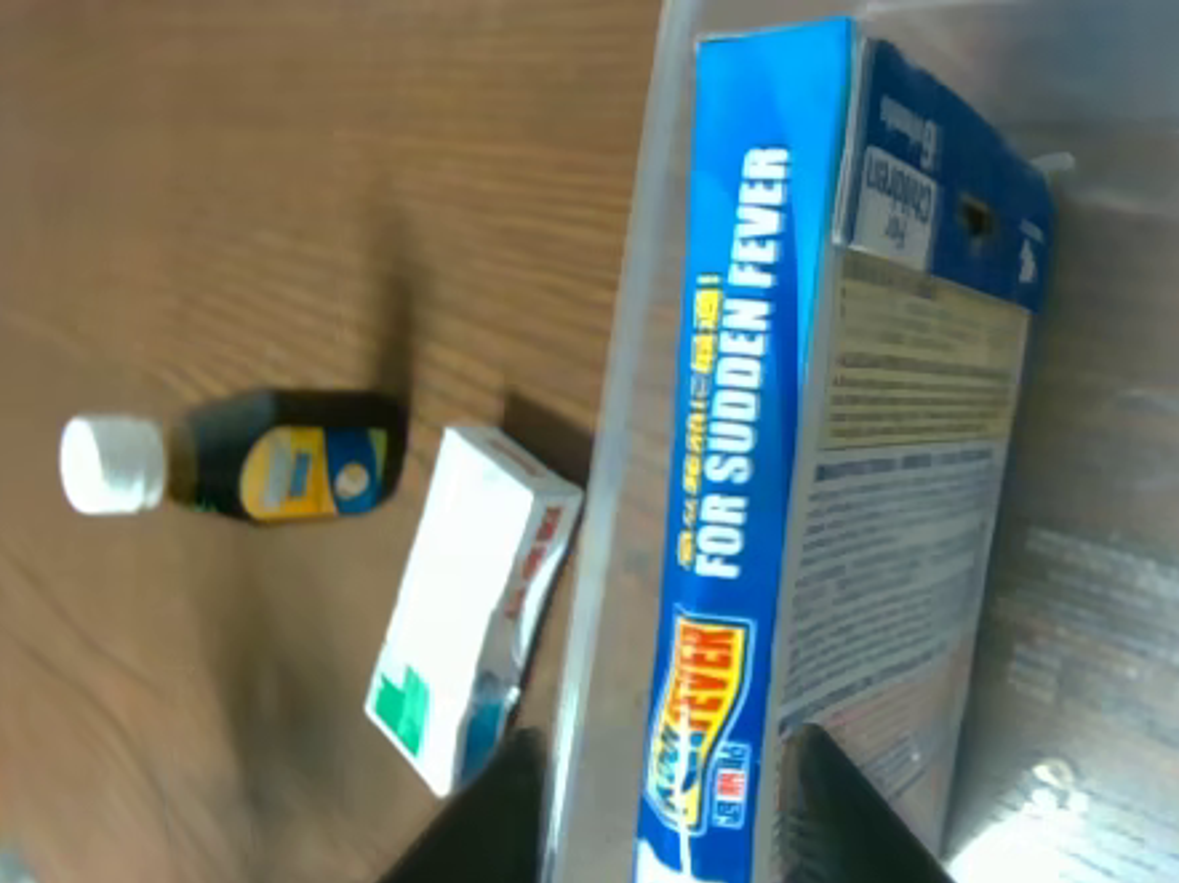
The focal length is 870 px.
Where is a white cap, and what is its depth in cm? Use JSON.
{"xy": [116, 444], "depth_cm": 26.9}
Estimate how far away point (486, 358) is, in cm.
31.5
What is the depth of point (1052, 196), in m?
0.192
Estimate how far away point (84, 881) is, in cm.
63.1
